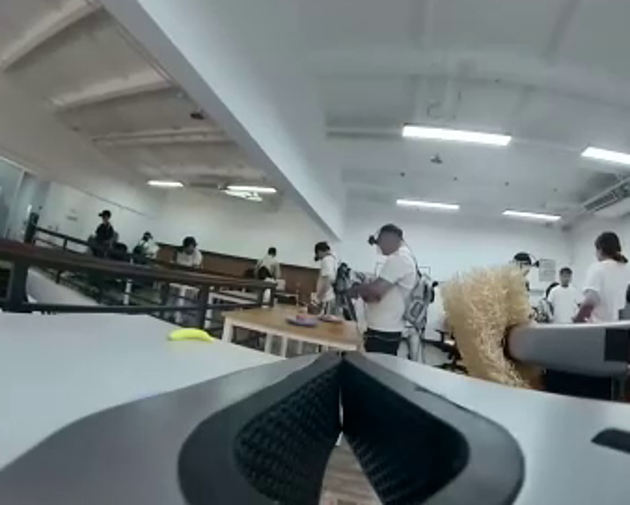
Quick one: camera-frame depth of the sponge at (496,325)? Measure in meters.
0.16 metres or so.
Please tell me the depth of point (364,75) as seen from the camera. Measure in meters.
About 3.18 metres.
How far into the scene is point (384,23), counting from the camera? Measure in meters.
It's about 2.40 metres away.
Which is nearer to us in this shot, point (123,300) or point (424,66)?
That would be point (424,66).
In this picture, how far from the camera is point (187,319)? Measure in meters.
Roughly 4.04 metres.
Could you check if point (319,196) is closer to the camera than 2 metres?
no
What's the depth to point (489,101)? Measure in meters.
Maybe 3.10 metres.
